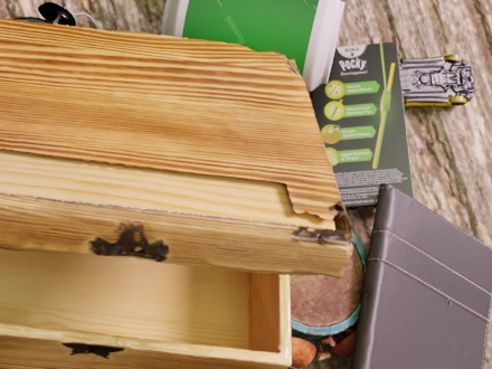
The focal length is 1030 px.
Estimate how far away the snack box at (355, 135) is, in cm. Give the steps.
Edge pixels: (351, 45), (370, 206)
Physical span ≈ 14.8 cm
Span in the image = √((370 − 351)² + (206 − 45)²) = 162 px
Depth = focal length × physical span / span in the image = 1030 × 14.8 / 162 = 94.1 cm
